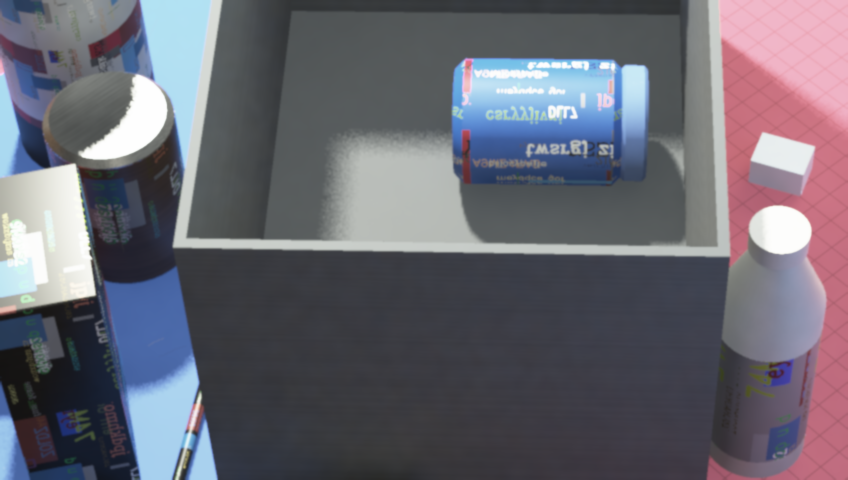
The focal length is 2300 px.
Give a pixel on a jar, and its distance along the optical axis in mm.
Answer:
[549,122], 1328 mm

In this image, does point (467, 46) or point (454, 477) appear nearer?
point (454, 477)

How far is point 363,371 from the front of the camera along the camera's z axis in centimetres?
114.9

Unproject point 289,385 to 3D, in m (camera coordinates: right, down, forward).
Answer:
(-0.068, 0.073, 1.162)

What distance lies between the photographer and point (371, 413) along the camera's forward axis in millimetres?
1177

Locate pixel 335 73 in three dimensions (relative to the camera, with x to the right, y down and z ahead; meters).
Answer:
(-0.056, -0.105, 1.448)

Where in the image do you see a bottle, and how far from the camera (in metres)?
[768, 348], 1.160 metres

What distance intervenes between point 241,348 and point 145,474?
158 mm

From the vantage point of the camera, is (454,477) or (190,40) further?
(190,40)

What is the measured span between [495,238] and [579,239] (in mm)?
49

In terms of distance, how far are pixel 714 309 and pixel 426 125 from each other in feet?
1.195

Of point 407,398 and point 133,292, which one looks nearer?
point 407,398

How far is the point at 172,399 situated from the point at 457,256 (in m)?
0.283

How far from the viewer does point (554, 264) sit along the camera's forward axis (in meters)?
1.076

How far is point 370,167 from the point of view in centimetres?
139.7

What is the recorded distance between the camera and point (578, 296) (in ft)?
3.589

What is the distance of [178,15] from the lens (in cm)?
149.1

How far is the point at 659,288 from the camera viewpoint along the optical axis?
1.086m

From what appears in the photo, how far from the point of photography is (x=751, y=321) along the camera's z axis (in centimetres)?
115.3
